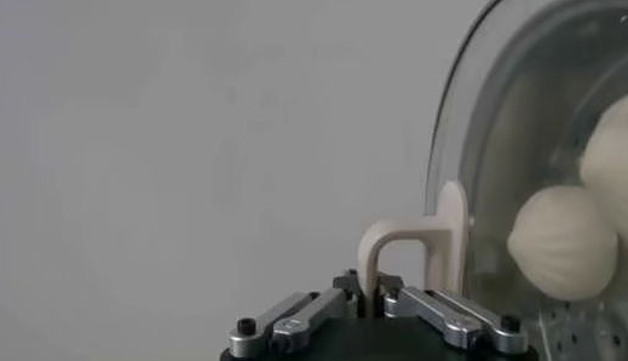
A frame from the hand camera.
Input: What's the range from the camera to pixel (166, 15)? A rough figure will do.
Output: Roughly 49 cm.
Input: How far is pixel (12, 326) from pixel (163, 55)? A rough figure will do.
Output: About 41 cm, straight-line.
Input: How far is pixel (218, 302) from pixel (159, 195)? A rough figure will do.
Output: My estimate is 16 cm.
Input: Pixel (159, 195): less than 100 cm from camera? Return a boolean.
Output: True
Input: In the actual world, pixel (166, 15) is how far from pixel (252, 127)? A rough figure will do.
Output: It's about 17 cm.
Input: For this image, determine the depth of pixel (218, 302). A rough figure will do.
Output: I'd say 53 cm.
